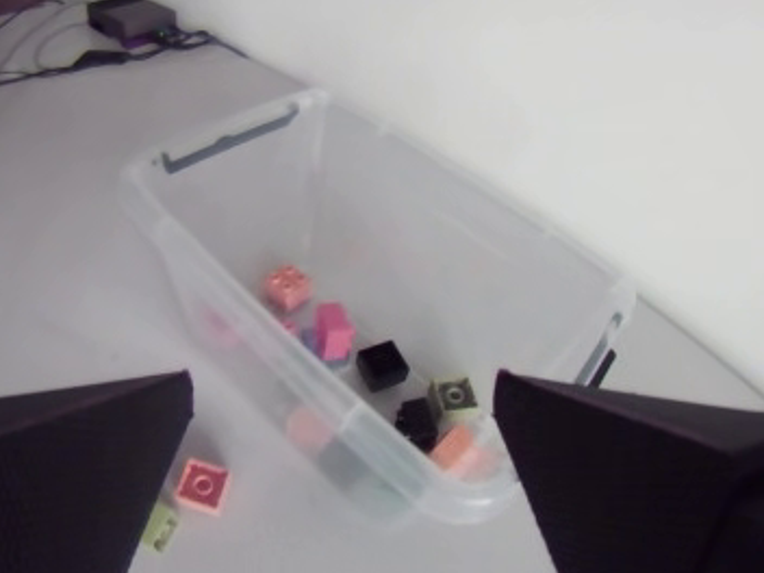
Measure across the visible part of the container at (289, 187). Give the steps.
True size ≈ 22.2 cm
Opposite edges: (267, 414), (435, 156)
Size in pixels = √((435 − 267)² + (414 − 156)²) = 308 px
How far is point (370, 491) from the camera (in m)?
0.314
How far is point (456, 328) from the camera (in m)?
0.374
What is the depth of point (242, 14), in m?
0.797
